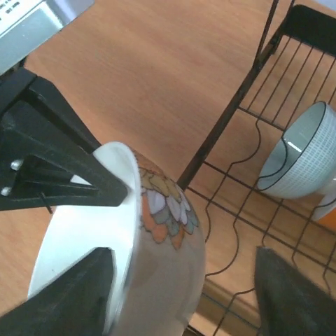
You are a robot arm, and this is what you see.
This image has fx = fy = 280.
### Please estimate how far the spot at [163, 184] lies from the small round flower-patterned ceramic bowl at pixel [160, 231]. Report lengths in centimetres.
2.4 cm

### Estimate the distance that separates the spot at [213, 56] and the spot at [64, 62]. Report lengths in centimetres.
22.4 cm

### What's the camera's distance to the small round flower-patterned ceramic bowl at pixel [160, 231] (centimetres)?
10.1 cm

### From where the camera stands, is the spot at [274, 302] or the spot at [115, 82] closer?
The spot at [274, 302]

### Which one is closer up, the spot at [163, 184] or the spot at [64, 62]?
The spot at [163, 184]

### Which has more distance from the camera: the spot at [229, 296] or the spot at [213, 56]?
The spot at [213, 56]

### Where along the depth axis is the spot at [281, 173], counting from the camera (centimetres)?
31.8 cm

